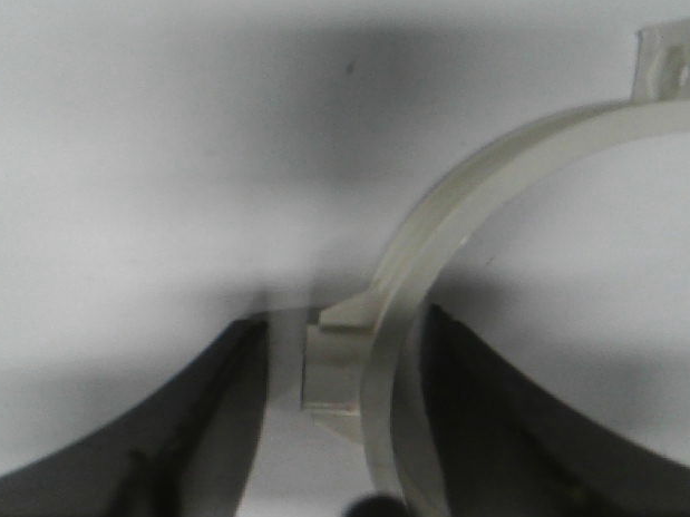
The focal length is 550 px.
<question>From this vantage point, how far off is pixel (95, 241)? Measure in cm. Answer in JSON.</question>
<answer>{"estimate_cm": 11.9}</answer>
<question>Give me the depth of pixel (342, 197). Measure in cm. Answer in JSON.</question>
<answer>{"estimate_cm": 12.1}</answer>
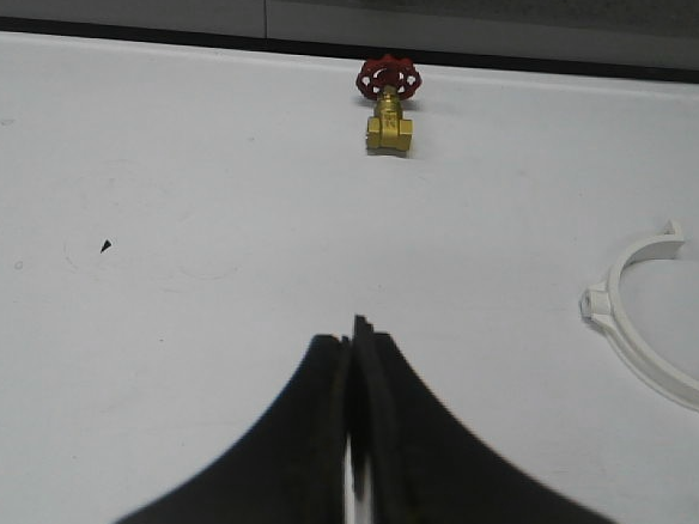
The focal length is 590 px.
<question>From this vantage point, how far off is pixel (395, 509)? Measure in cm. Answer in JSON.</question>
<answer>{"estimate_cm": 6.2}</answer>
<question>Give me the depth of pixel (388, 483). Measure in cm. Answer in JSON.</question>
<answer>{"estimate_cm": 6.6}</answer>
